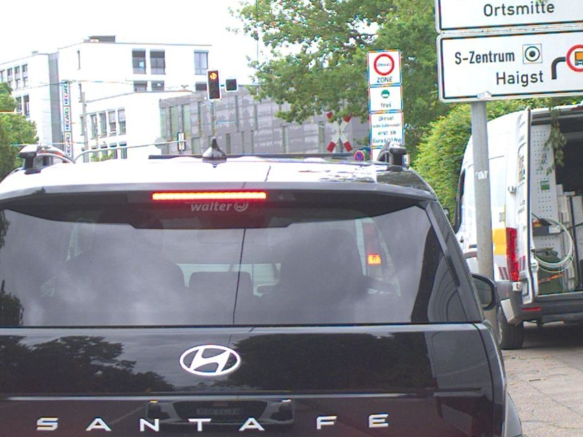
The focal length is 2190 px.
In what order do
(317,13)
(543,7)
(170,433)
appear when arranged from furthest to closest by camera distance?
(317,13), (543,7), (170,433)

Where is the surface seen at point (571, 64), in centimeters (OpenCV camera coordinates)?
(291, -159, 2284)

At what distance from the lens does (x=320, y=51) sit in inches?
2497

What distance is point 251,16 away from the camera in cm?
6266

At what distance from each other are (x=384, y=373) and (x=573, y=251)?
1746cm

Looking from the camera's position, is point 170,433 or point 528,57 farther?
point 528,57

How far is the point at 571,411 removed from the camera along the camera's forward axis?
16886 mm

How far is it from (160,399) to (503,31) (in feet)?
58.0

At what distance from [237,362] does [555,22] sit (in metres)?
17.3

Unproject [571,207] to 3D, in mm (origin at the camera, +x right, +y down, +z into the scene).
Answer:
(2965, -114, 23251)

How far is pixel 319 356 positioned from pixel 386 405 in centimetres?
23

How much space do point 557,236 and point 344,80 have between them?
38.5 m

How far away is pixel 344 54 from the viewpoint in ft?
203

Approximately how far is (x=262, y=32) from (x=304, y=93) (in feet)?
9.56

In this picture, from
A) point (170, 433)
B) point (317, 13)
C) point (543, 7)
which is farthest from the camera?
point (317, 13)

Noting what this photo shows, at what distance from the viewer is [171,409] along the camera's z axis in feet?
19.3

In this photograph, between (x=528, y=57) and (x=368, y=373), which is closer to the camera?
(x=368, y=373)

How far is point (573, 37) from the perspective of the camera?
22.8 meters

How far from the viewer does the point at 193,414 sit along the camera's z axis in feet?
19.8

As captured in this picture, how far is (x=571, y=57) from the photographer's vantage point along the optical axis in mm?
22841

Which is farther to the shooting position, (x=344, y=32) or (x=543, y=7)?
(x=344, y=32)

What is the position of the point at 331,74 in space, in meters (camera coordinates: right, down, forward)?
(1.13, -4.00, 61.35)

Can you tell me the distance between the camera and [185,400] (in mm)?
5898
